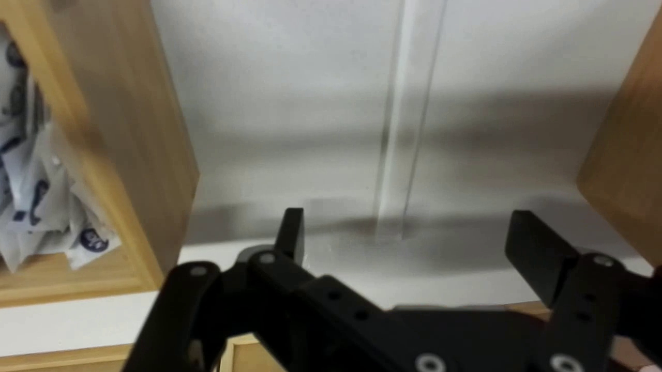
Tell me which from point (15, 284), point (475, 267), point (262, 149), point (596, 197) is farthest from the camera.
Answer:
point (475, 267)

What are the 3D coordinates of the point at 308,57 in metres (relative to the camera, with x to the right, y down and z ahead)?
(-0.009, -0.049, 0.144)

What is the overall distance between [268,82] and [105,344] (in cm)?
20.0

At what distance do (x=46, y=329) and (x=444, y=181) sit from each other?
9.42 inches

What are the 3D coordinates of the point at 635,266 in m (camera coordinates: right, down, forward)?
(0.201, 0.053, 0.252)

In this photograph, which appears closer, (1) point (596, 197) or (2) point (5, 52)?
(2) point (5, 52)

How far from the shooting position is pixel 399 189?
18.9 centimetres

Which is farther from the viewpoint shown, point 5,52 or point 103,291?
point 103,291

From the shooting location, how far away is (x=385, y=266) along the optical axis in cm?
22.4

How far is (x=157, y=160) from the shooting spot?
0.387ft

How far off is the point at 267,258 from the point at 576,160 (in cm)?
16.6

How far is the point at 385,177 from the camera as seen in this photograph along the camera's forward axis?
7.21 inches

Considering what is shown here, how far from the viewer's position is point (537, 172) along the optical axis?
0.194m

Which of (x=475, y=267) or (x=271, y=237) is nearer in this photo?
(x=271, y=237)

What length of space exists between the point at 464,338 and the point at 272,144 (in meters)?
0.110

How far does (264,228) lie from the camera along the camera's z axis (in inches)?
7.62

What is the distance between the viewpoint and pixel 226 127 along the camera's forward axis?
0.157m

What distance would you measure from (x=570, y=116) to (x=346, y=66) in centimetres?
11.0

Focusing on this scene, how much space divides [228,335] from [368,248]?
11.1 centimetres

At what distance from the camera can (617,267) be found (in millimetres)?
113

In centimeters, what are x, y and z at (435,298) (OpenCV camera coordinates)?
(6.8, 7.4, 25.1)

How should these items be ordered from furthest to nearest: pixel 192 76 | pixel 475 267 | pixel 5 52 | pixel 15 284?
pixel 475 267 → pixel 192 76 → pixel 15 284 → pixel 5 52

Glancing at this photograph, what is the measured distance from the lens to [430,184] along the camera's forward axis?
7.46 inches
